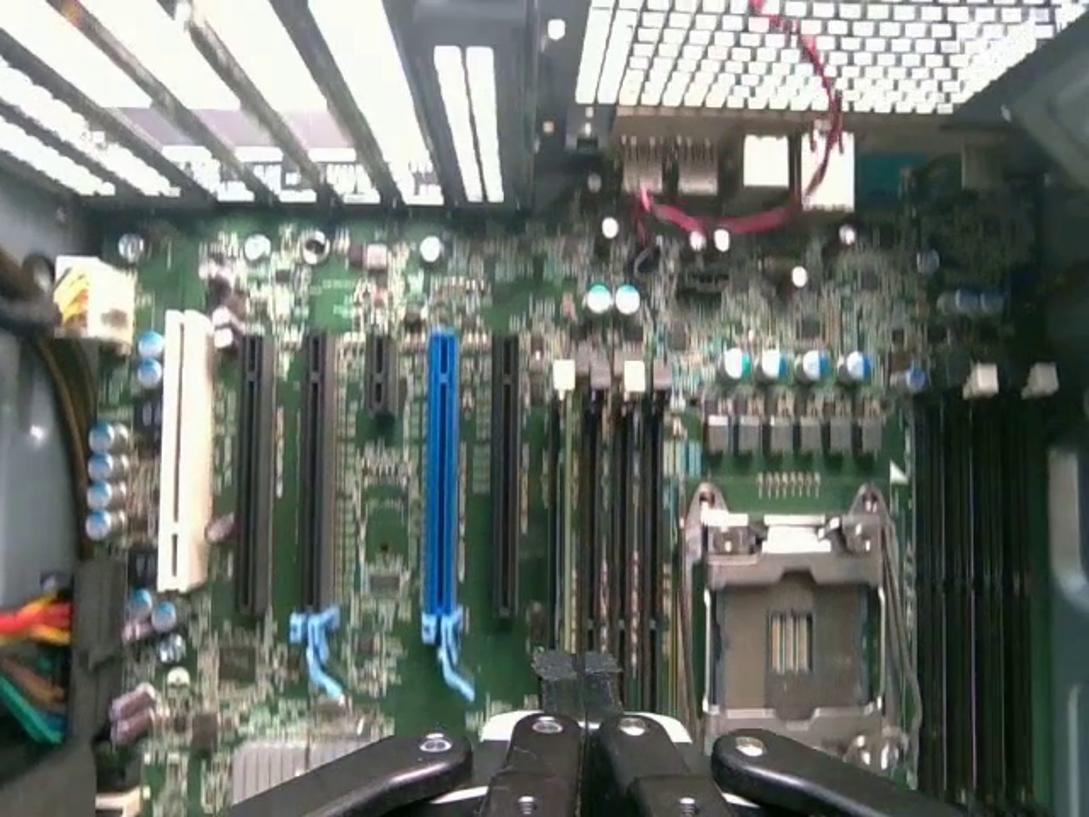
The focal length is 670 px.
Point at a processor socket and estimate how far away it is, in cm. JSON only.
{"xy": [786, 634], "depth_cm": 22.5}
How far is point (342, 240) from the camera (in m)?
0.228
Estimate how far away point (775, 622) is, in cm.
22.4
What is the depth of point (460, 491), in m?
0.225
